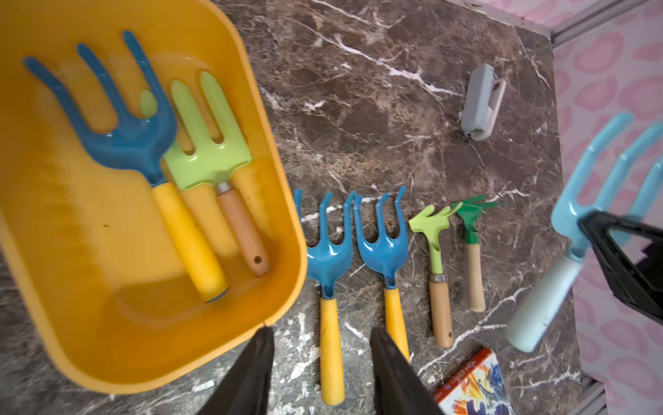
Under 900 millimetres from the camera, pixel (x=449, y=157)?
yes
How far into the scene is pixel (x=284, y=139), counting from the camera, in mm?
approximately 260 millimetres
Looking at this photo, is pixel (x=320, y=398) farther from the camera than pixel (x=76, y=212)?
yes
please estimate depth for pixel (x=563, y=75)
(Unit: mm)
approximately 571 millimetres
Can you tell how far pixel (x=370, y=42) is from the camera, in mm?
approximately 312 millimetres
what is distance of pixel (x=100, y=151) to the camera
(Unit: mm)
approximately 186 millimetres
